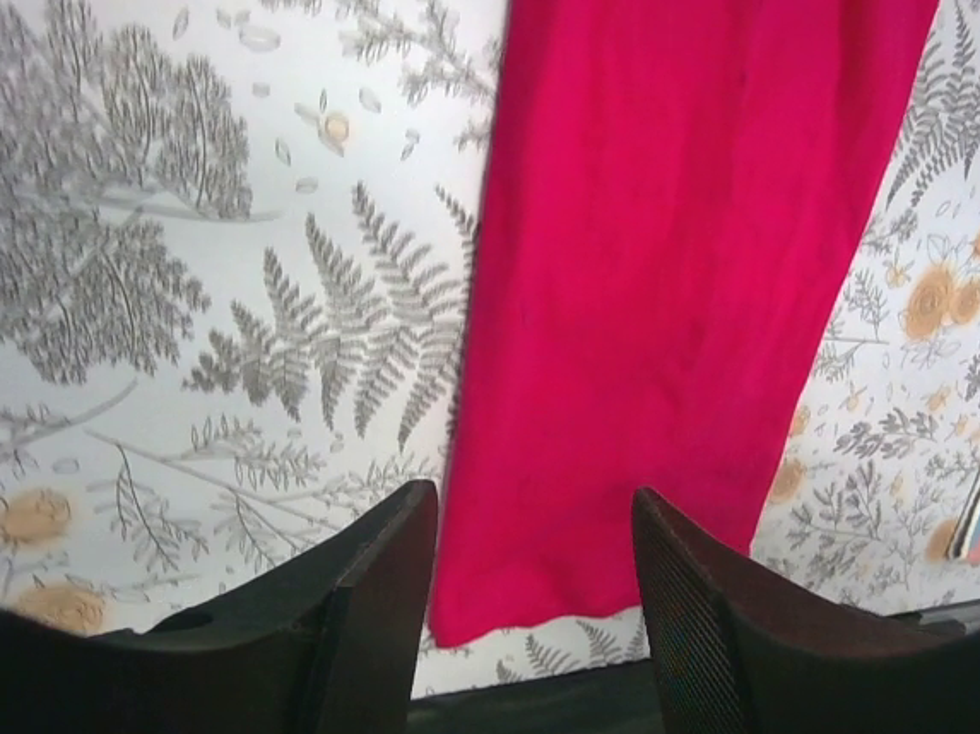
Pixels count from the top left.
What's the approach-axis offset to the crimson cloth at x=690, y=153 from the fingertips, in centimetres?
18.2
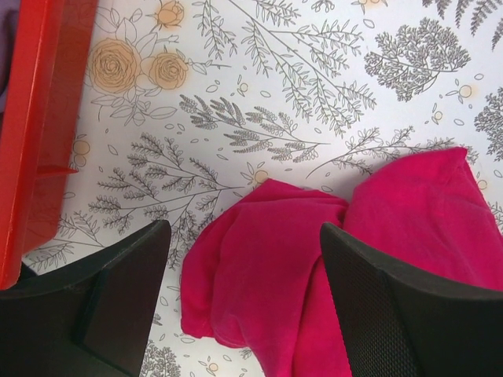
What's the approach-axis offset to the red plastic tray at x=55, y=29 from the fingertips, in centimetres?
8.0
